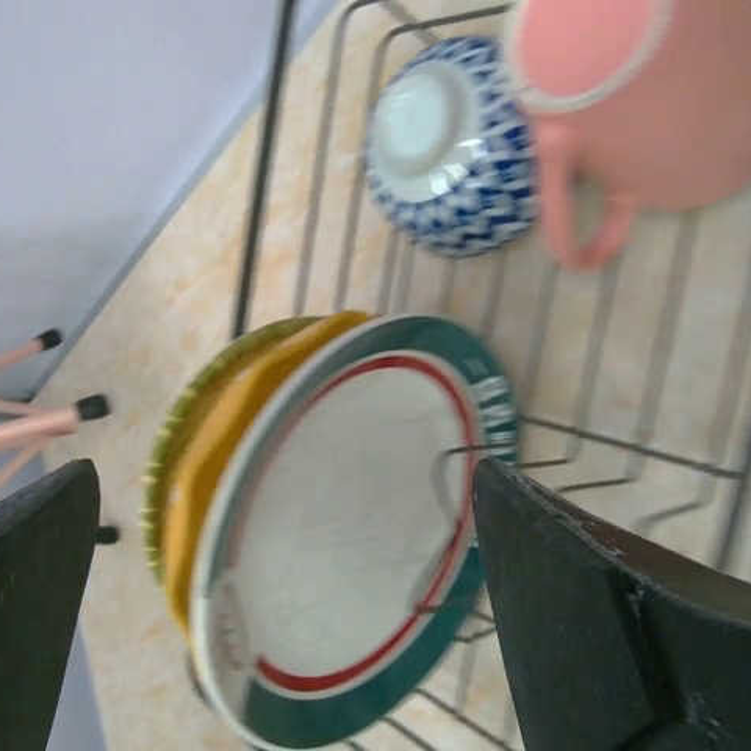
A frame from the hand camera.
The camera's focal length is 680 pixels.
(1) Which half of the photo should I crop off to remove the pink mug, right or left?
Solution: right
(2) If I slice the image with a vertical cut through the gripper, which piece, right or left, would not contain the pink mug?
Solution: left
